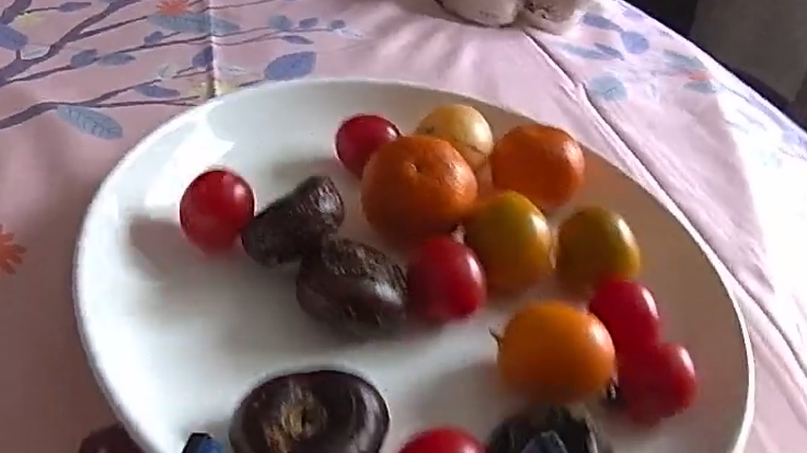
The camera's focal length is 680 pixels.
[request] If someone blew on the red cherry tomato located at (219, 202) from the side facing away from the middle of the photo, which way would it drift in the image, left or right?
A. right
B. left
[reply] A. right
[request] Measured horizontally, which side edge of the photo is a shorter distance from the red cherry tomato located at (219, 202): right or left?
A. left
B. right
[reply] A. left
